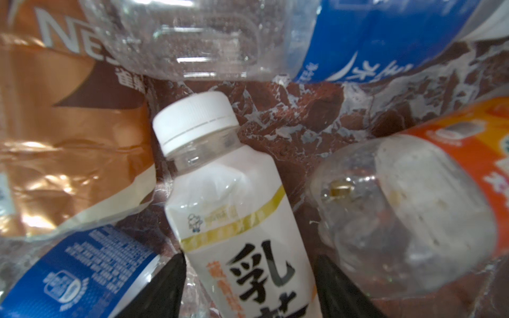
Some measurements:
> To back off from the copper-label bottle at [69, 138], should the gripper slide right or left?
right
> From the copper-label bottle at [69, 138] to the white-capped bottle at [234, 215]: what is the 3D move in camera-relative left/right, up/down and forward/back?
right by 5.9 cm, then down by 2.8 cm, then forward by 0.7 cm
